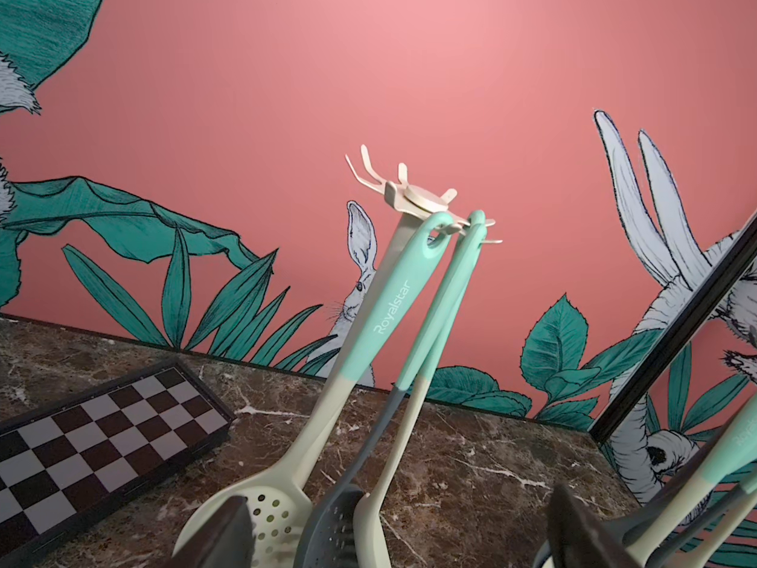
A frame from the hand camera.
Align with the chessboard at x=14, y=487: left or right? left
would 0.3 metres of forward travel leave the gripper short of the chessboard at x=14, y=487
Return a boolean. false
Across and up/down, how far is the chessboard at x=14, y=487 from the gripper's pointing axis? left: 0.334 metres, down: 0.221 metres
